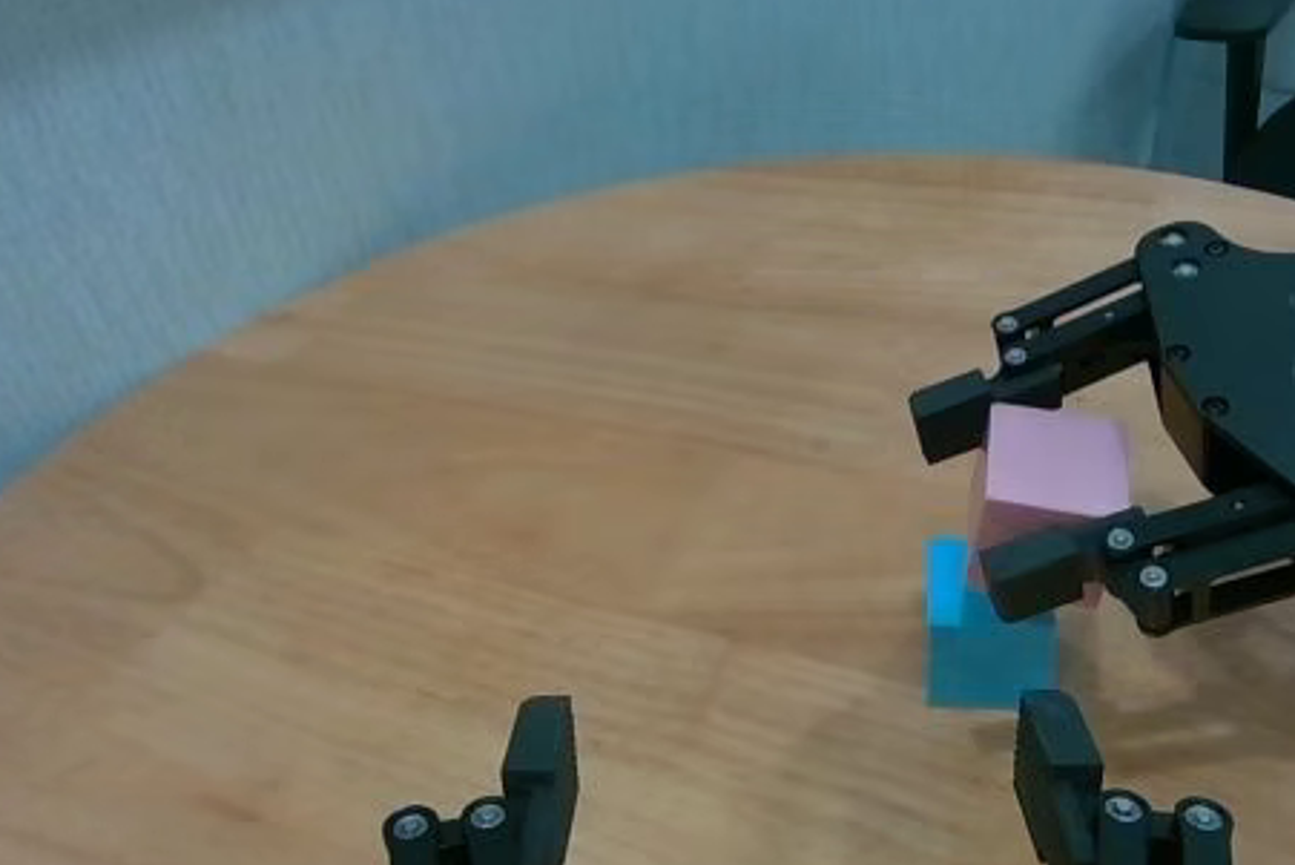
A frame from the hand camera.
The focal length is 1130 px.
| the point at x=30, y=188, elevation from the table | 8.6 cm |
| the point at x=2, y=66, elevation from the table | 12.6 cm |
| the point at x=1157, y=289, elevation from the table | 9.6 cm |
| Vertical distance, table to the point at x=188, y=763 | 0.0 cm |
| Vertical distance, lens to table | 23.3 cm |
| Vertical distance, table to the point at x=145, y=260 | 4.3 cm |
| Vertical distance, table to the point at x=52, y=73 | 11.9 cm |
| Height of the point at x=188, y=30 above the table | 11.6 cm |
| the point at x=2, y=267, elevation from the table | 6.5 cm |
